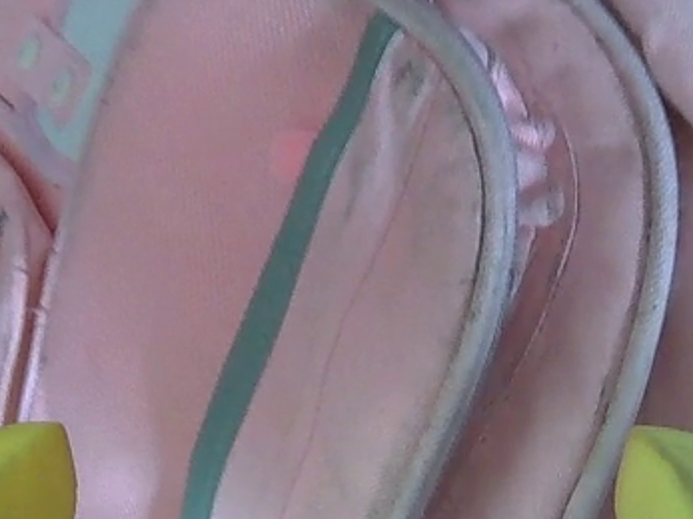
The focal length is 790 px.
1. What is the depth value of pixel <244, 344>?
Roughly 20.3 cm from the viewpoint.
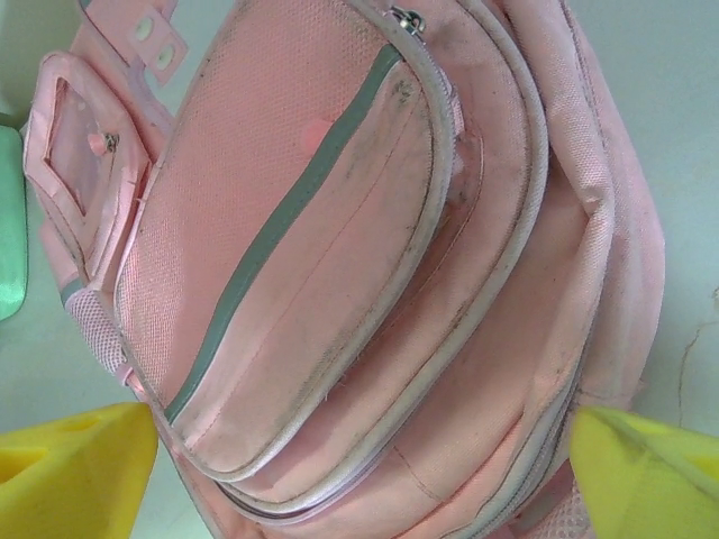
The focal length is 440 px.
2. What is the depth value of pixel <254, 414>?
Roughly 18.5 cm from the viewpoint.
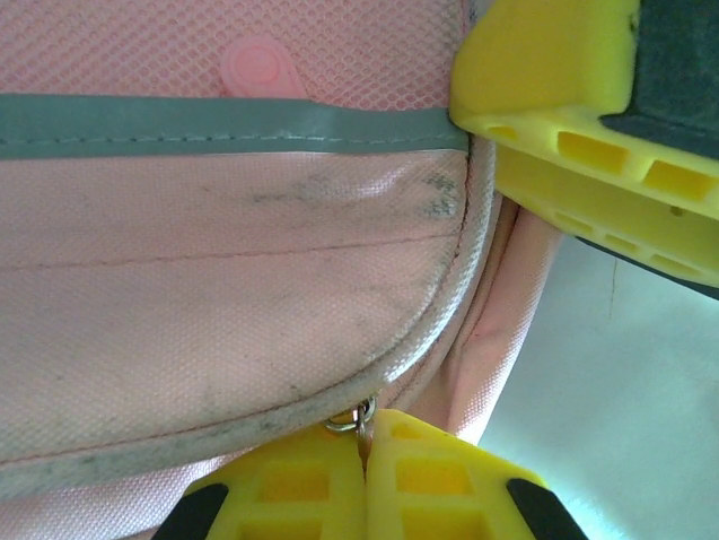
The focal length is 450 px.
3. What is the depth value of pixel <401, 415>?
Roughly 8.9 cm from the viewpoint.
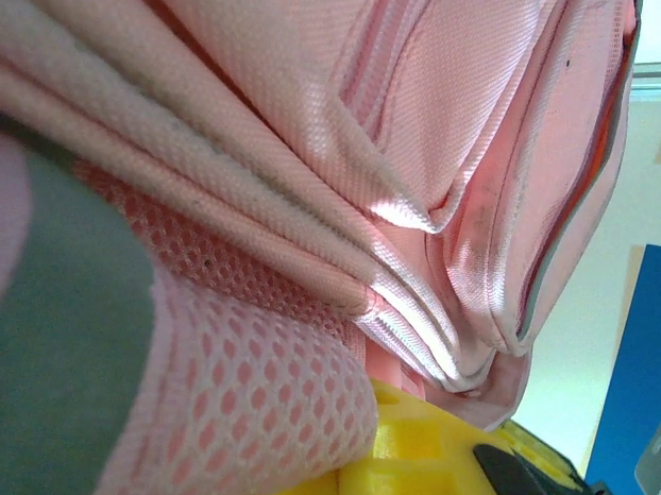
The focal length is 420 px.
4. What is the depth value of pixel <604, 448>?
Roughly 57.6 cm from the viewpoint.
